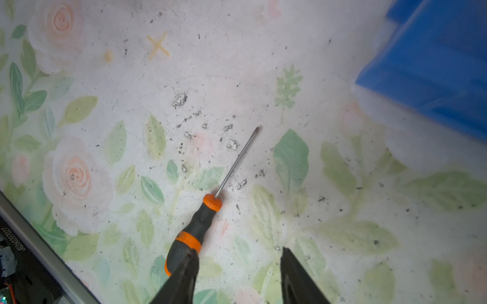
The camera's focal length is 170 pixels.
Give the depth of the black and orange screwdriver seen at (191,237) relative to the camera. 15.1 cm.
